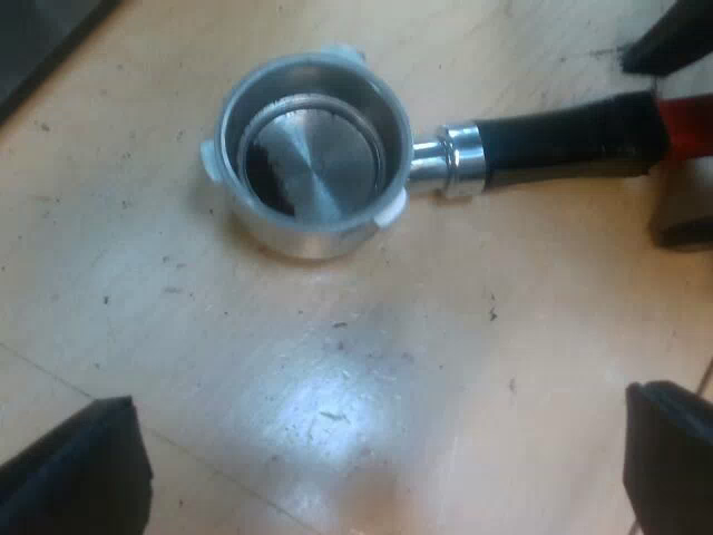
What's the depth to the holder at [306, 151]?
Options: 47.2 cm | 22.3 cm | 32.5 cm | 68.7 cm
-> 22.3 cm
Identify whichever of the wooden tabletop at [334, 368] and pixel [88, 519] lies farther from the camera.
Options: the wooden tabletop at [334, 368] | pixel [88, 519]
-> the wooden tabletop at [334, 368]
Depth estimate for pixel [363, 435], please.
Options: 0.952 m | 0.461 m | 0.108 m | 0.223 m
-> 0.223 m
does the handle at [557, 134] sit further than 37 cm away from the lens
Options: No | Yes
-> No
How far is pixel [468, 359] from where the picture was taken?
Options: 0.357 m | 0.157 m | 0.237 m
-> 0.237 m
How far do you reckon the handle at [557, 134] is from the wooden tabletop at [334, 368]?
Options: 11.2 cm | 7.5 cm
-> 11.2 cm
